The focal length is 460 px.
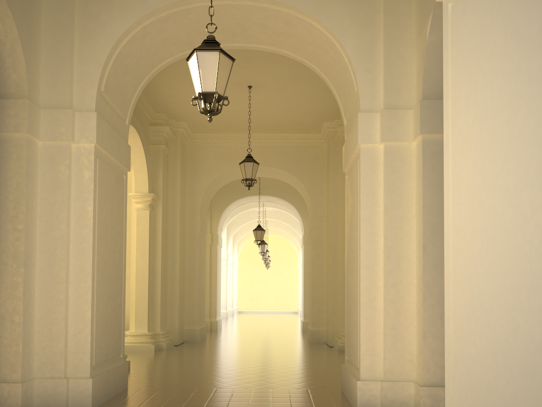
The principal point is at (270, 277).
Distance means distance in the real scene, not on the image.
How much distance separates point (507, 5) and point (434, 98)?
3819 mm

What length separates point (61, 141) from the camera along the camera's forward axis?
616cm

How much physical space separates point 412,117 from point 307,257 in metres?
13.2

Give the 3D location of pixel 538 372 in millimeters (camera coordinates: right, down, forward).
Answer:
(1136, 405, 1972)

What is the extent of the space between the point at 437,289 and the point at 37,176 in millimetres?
5403

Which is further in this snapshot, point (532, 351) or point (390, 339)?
point (390, 339)

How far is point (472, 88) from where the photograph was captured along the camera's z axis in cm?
265

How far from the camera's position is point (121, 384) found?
7.30m

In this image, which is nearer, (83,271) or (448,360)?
(448,360)

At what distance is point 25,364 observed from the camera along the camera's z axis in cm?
590

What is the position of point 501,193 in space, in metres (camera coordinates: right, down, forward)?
(1.14, -0.42, 2.30)

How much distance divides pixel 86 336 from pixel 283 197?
46.2 feet

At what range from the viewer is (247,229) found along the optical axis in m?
32.3

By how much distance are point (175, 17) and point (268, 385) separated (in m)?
5.85

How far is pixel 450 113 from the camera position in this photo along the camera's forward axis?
9.89ft

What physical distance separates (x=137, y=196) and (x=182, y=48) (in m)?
5.77

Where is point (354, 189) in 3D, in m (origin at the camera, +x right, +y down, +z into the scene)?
(1.21, -1.26, 6.67)

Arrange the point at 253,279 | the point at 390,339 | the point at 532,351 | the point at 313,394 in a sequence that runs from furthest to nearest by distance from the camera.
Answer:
1. the point at 253,279
2. the point at 313,394
3. the point at 390,339
4. the point at 532,351

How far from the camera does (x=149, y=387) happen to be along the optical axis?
768 cm

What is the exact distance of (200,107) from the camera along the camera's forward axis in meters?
12.6

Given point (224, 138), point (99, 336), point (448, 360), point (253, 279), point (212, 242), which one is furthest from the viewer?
point (253, 279)

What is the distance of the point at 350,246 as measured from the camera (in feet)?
23.0
